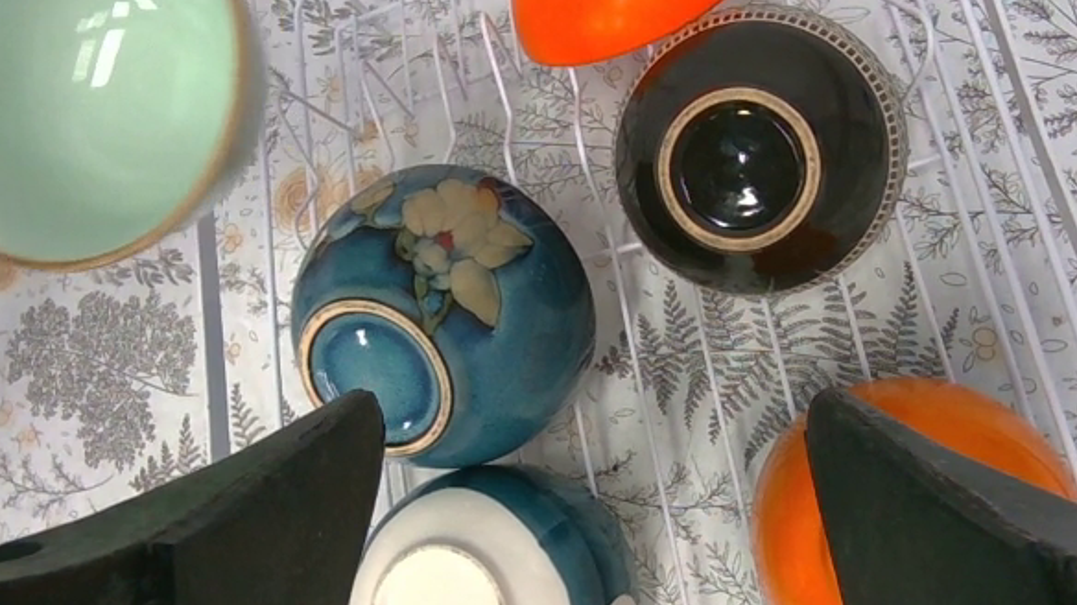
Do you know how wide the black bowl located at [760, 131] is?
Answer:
4.0 inches
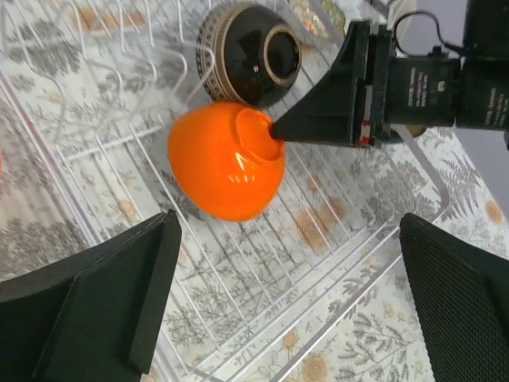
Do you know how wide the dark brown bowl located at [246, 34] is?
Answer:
3.2 inches
